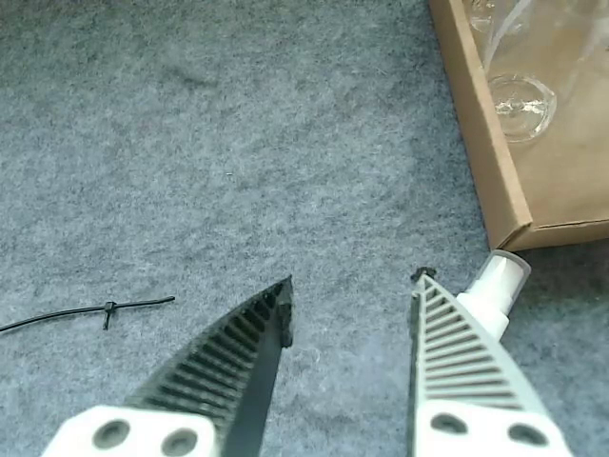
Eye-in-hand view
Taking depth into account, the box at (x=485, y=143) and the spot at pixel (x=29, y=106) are 10.4 in apart.
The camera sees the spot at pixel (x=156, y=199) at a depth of 9.2 in.
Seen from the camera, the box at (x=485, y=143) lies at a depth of 6.9 in.
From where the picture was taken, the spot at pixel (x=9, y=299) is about 9.1 in away.
